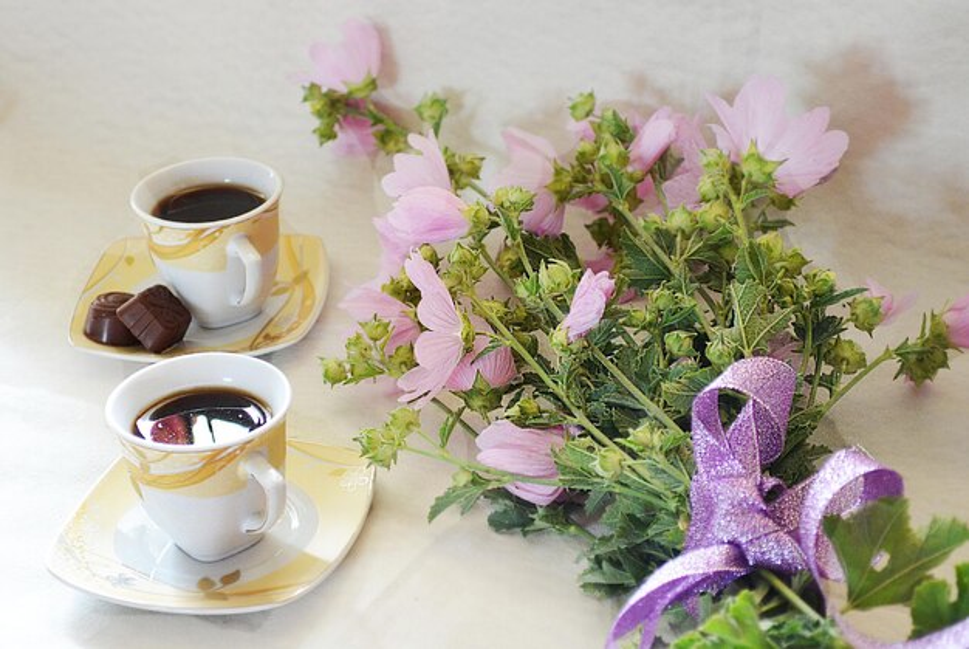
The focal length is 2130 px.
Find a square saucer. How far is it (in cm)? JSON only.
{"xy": [236, 580], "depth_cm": 80.3}
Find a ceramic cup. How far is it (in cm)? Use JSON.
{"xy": [214, 473], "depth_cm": 78.5}
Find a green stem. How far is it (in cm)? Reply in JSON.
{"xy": [545, 377], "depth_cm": 80.2}
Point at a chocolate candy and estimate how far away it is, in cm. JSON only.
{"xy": [155, 318], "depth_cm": 92.4}
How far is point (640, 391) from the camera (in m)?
0.816
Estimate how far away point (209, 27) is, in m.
1.088
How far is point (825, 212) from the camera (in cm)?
101.7
